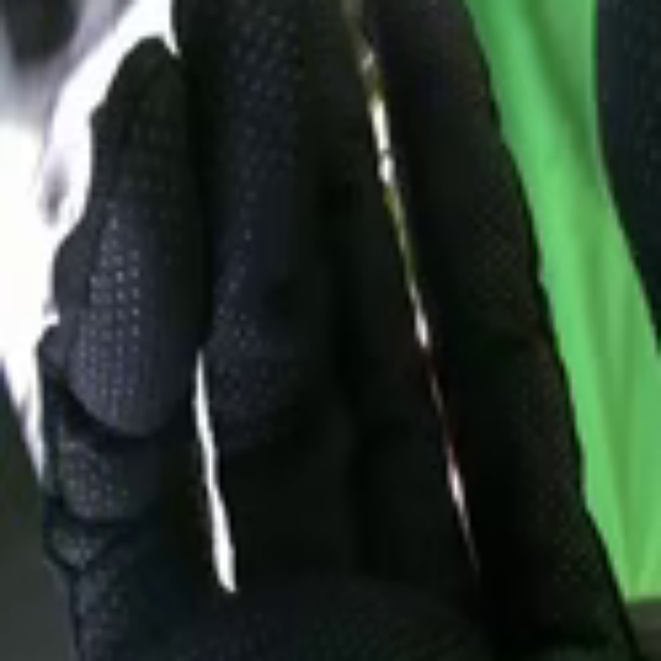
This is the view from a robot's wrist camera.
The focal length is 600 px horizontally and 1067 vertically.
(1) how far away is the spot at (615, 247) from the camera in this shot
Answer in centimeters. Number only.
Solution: 124.8
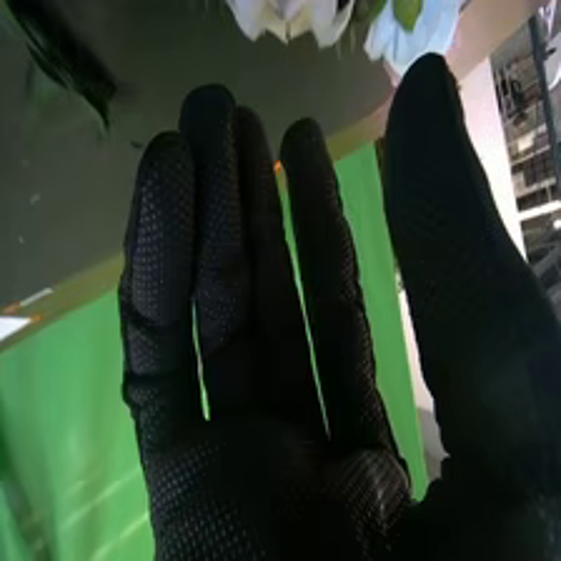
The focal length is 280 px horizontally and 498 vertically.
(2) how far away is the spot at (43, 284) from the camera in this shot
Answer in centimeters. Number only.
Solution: 25.4
